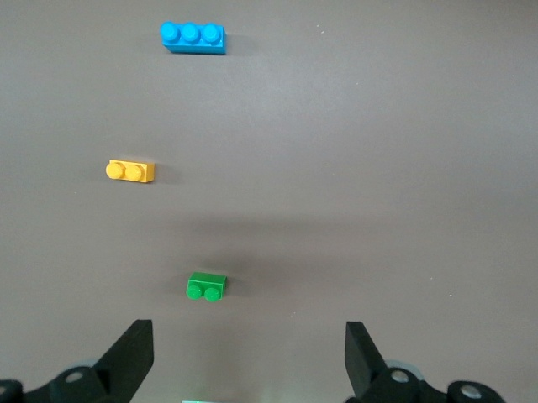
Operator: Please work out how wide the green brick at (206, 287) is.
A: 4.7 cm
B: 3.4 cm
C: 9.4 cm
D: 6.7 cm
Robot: D
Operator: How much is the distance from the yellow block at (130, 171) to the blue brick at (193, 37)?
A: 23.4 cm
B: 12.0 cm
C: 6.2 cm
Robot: A
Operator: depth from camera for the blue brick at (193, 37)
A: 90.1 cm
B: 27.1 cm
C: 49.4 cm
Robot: C
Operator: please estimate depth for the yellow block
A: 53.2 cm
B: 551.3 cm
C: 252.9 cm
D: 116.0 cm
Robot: A
